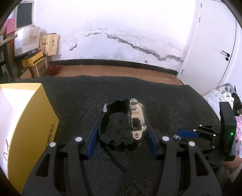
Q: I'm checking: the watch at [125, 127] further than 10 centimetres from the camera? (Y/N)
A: Y.
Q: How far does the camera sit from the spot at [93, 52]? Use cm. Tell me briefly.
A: Depth: 126.3 centimetres.
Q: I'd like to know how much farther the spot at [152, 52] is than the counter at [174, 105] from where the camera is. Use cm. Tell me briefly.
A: Looks like 108.0 centimetres.
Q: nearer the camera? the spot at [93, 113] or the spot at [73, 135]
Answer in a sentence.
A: That would be the spot at [73, 135].
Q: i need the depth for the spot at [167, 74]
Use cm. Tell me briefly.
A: About 165.5 centimetres.
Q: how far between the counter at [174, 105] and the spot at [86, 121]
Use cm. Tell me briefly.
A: 28.4 centimetres or so.
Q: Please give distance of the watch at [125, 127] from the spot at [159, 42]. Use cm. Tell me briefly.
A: approx 157.4 centimetres
